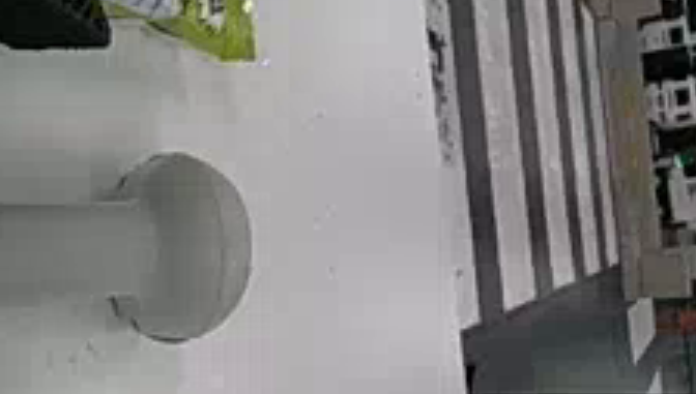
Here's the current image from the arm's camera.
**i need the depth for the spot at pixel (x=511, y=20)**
Maybe 145.5 in.

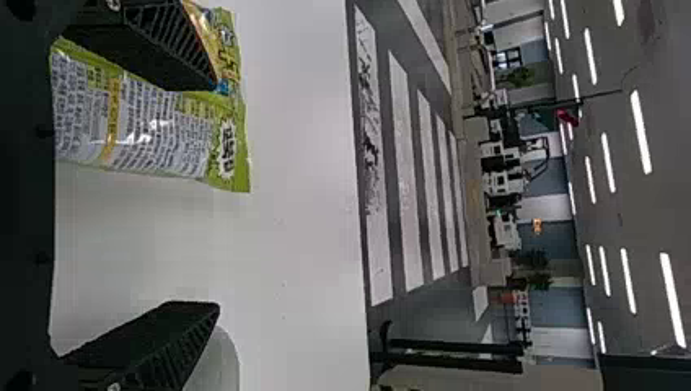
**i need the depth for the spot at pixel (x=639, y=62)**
Maybe 196.1 in.

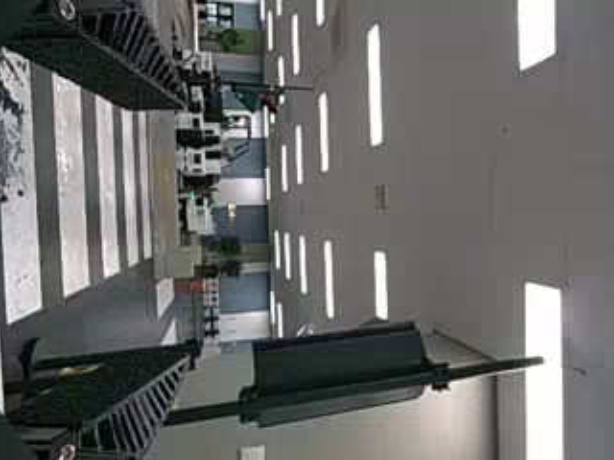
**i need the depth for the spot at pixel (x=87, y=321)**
Maybe 134.6 in.

